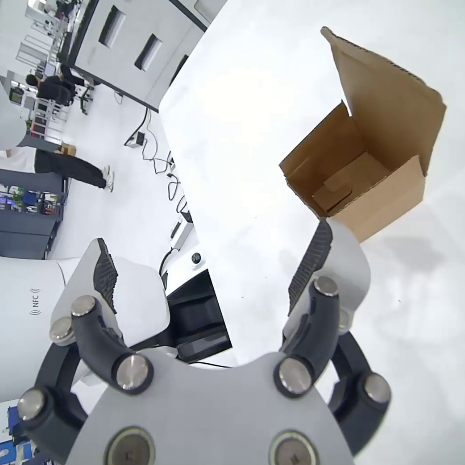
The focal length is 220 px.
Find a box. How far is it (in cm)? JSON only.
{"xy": [359, 169], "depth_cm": 23.3}
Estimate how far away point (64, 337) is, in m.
0.075
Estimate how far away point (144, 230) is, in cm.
192.8
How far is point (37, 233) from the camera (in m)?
3.949
